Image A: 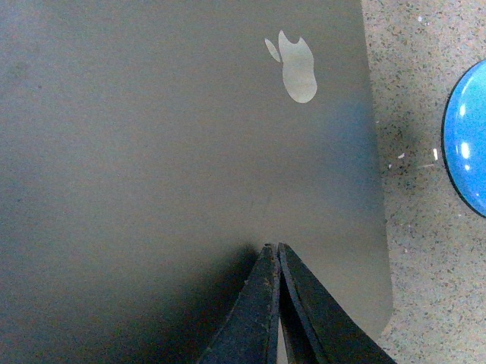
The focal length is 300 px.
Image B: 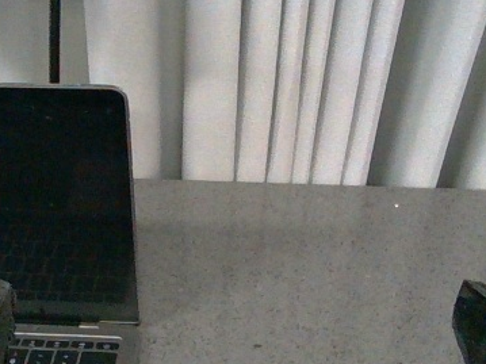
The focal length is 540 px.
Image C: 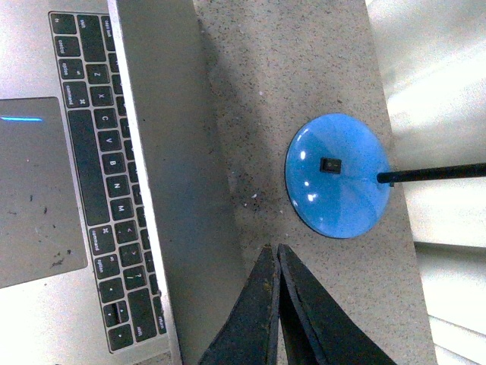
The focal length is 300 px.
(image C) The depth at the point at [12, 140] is 22 cm.
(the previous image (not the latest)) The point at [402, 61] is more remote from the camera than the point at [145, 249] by 8 cm.
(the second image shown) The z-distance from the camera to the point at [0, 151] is 32 cm.
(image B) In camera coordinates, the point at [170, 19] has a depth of 55 cm.
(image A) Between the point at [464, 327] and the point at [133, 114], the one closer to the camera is the point at [133, 114].
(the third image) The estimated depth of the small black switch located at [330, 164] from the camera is 30 cm.
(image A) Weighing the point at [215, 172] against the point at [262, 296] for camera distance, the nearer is the point at [262, 296].
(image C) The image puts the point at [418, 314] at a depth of 37 cm.
